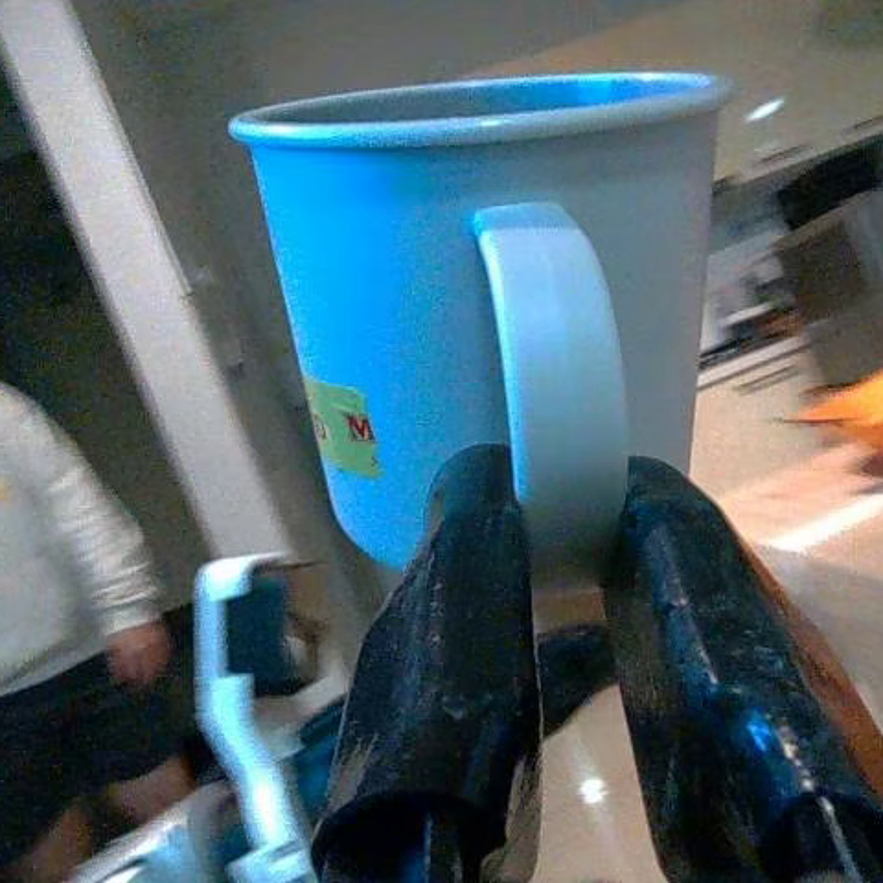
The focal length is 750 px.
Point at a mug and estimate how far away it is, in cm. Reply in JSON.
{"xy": [490, 243], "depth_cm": 8.9}
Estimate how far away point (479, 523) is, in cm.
7.4
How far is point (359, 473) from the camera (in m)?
0.131
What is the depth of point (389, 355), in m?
0.113
